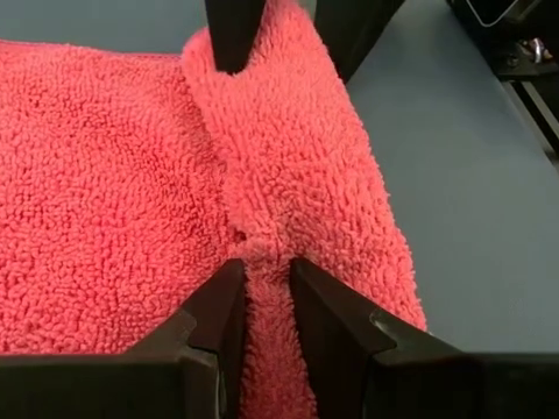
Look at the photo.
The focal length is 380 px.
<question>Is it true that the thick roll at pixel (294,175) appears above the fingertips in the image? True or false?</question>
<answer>True.</answer>
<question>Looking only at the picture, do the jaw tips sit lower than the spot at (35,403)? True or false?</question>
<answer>False.</answer>
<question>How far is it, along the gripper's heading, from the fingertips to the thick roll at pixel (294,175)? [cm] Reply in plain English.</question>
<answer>The thick roll at pixel (294,175) lies ahead of the gripper tips, along the gripper axis, by 1.2 cm.</answer>
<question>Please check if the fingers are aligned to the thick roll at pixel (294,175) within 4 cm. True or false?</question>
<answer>true</answer>
